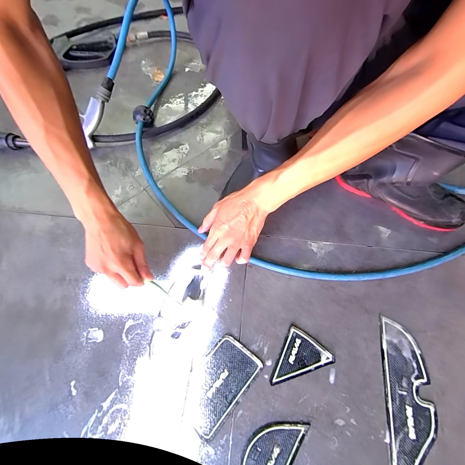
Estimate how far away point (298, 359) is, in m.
0.36
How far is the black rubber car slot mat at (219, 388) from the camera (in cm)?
36.2
